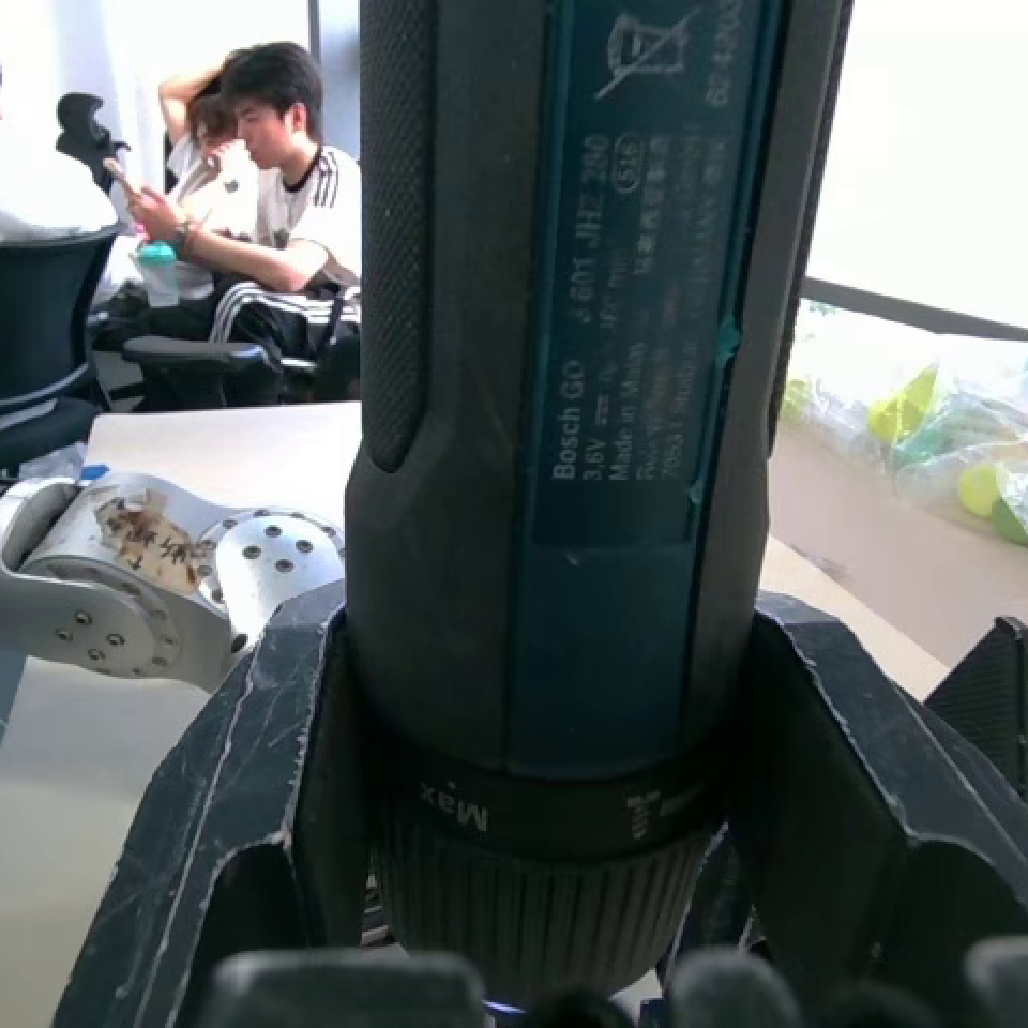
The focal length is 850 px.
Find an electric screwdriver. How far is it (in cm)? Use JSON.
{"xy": [594, 170], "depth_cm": 5.5}
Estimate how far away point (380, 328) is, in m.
0.063
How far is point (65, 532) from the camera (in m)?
0.272
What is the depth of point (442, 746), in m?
0.071
